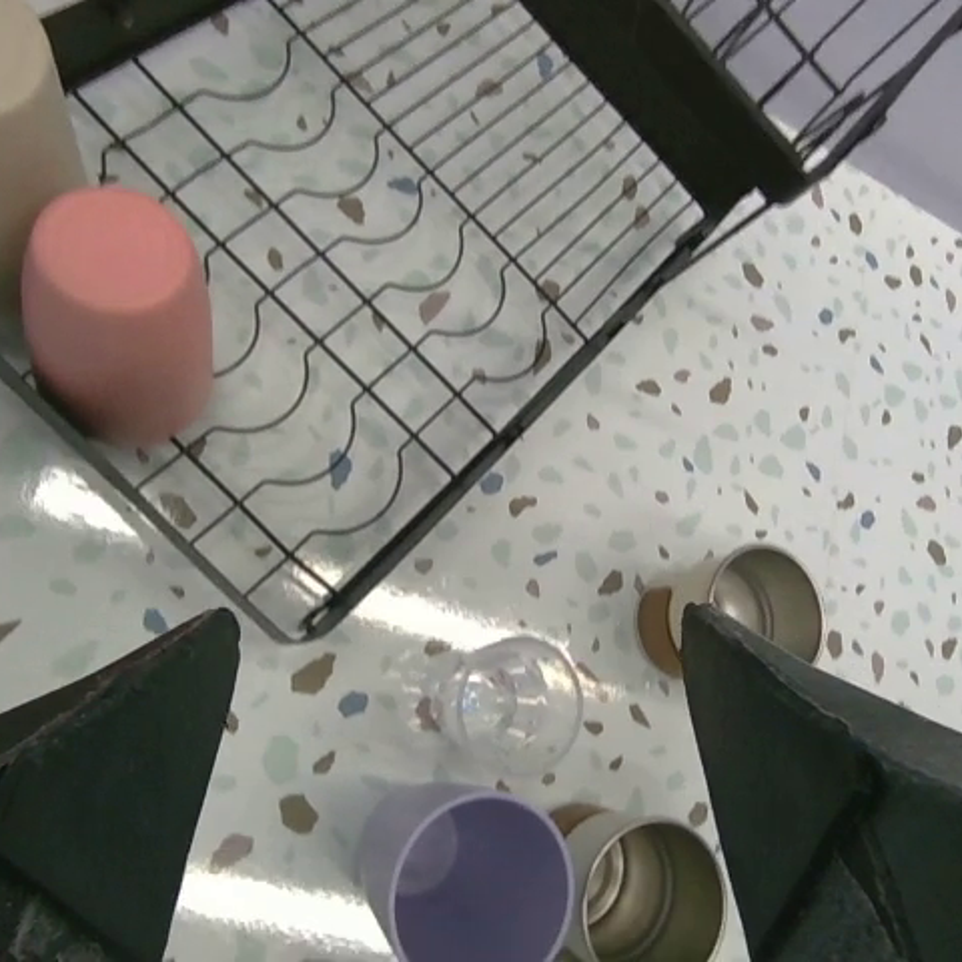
If this image were split down the middle into two tiles, which tile would hold the red-pink cup near (115, 281), left or right?
Answer:
left
Should someone who says the red-pink cup near (115, 281) appears right of the gripper in the wrist camera view be corrected?
Answer:
yes
From the camera's view, which side of the gripper, left or right, is the same side the tan cup near (760, 586) is on?
Answer:
right
Turned upside down by a half turn, would the image show the tan cup near (760, 586) in its right half?
Answer:
no
